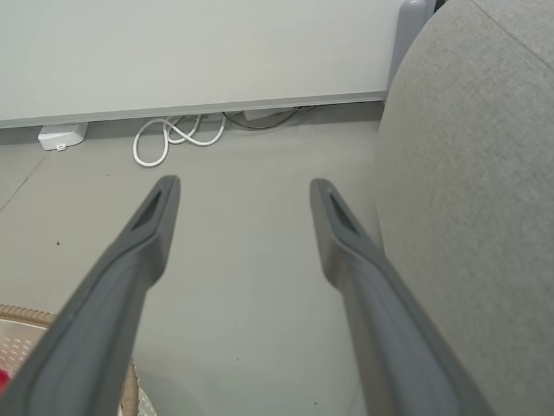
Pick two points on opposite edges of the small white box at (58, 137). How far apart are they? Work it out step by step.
True size ≈ 10.1 cm
Edge pixels: (38, 139), (84, 135)
Apparent size = sqrt((84 - 38)^2 + (139 - 135)^2) = 46 px
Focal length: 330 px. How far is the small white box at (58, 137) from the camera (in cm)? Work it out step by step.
Depth = focal length * true size / apparent size = 330 * 10.1 / 46 = 72.5 cm
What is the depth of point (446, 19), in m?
0.257
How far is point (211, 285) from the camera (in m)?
0.466
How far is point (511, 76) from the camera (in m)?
0.172
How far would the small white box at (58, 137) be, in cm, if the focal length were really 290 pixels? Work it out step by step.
Depth = focal length * true size / apparent size = 290 * 10.1 / 46 = 63.7 cm
